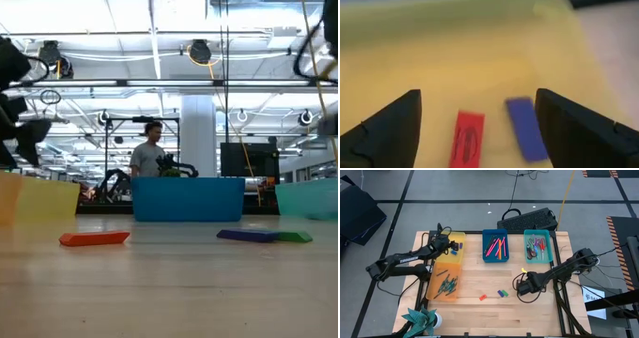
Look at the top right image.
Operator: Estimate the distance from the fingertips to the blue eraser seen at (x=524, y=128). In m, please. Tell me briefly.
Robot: Estimated at 0.108 m.
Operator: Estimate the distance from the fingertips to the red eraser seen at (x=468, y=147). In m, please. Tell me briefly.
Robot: Estimated at 0.093 m.
